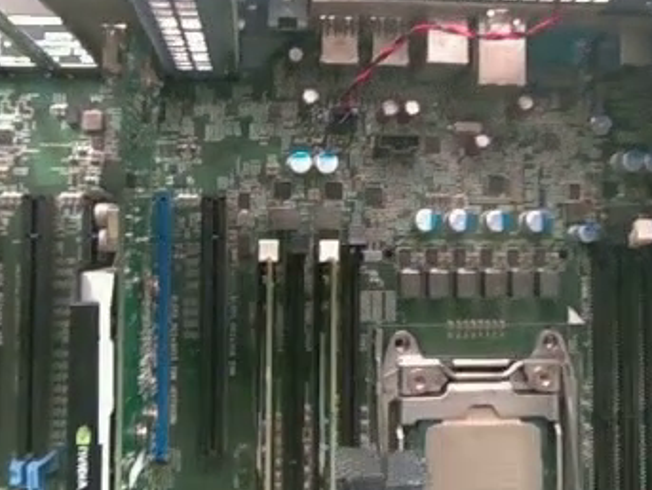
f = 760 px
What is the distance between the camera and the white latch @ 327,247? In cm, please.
26.1 centimetres.
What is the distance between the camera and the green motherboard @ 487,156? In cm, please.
28.0 centimetres.
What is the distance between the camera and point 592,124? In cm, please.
28.4 centimetres.
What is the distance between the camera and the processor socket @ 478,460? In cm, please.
27.3 centimetres.
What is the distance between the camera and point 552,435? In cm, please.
27.9 centimetres.
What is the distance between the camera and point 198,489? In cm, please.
27.2 centimetres.
